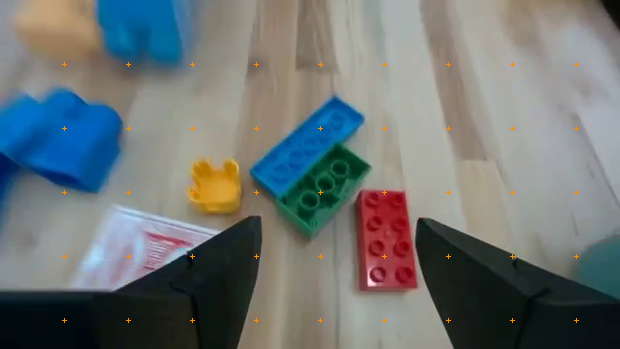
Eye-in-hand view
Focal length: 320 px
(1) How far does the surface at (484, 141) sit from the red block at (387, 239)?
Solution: around 136mm
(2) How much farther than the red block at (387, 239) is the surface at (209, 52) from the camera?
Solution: around 86mm
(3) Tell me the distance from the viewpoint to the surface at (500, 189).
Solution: around 246mm
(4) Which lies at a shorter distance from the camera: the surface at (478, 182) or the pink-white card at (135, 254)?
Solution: the pink-white card at (135, 254)
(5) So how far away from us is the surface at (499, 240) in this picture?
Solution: around 228mm
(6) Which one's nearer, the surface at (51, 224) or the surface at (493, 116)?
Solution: the surface at (51, 224)
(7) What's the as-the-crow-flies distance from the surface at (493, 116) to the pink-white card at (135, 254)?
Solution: around 300mm
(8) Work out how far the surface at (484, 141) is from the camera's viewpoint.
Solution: around 266mm
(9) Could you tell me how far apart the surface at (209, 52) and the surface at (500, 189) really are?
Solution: around 274mm
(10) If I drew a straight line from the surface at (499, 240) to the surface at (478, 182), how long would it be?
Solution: around 47mm
